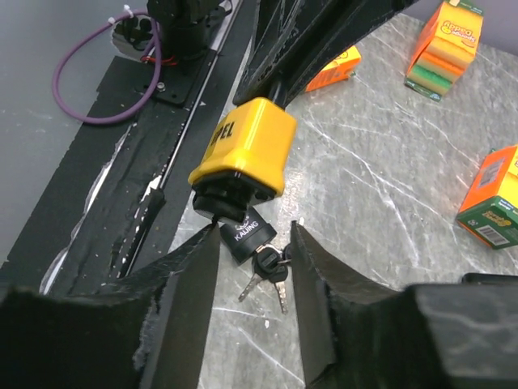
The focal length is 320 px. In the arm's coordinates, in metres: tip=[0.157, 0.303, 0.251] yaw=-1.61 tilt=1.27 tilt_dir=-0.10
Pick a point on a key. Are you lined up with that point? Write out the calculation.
Key: at (278, 279)
Going straight down, the gripper lands at: (222, 286)
Error right in the picture ≈ 0.064 m
Error up in the picture ≈ 0.009 m
Picture right, in the arm's axes = (cos(yaw), sin(yaw)) = (cos(-1.61), sin(-1.61)) = (-0.039, -0.999)
Picture up, in the arm's axes = (-sin(yaw), cos(yaw)) = (0.999, -0.039)
Move = error right × picture right + error up × picture up = 0.064 × (-0.039, -0.999) + 0.009 × (0.999, -0.039) = (0.006, -0.064) m
Goal = tip + move = (0.157, 0.303) + (0.006, -0.064) = (0.163, 0.239) m
Distance to move = √(0.006² + (-0.064)²) = 0.064 m
Lined up (within 0.02 m)? 0.064 ≥ 0.02, so no
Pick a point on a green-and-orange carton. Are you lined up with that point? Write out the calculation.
Green-and-orange carton: at (488, 214)
Going straight down, the gripper lands at: (222, 286)
Error right in the picture ≈ 0.335 m
Error up in the picture ≈ 0.091 m
Picture right, in the arm's axes = (cos(yaw), sin(yaw)) = (cos(-1.61), sin(-1.61)) = (-0.039, -0.999)
Picture up, in the arm's axes = (-sin(yaw), cos(yaw)) = (0.999, -0.039)
Move = error right × picture right + error up × picture up = 0.335 × (-0.039, -0.999) + 0.091 × (0.999, -0.039) = (0.078, -0.338) m
Goal = tip + move = (0.157, 0.303) + (0.078, -0.338) = (0.235, -0.035) m
Distance to move = √(0.078² + (-0.338)²) = 0.347 m
Lined up (within 0.02 m)? 0.347 ≥ 0.02, so no
